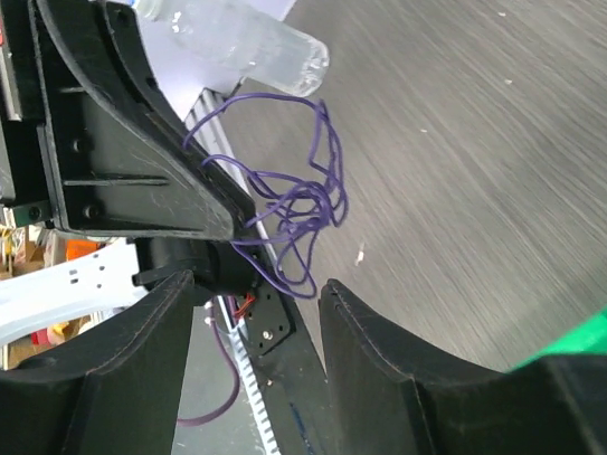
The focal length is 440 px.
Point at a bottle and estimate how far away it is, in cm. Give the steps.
Pixel: (233, 35)
Edge pixels: (213, 62), (241, 2)
Apparent size = √((241 − 213)² + (62 − 2)²) = 66 px
Physical size ≈ 6.0 cm
Depth = focal length × physical size ÷ apparent size = 440 × 6.0 ÷ 66 = 40.0 cm
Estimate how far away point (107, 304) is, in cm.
42.9
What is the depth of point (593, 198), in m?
0.277
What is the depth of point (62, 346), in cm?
8.4
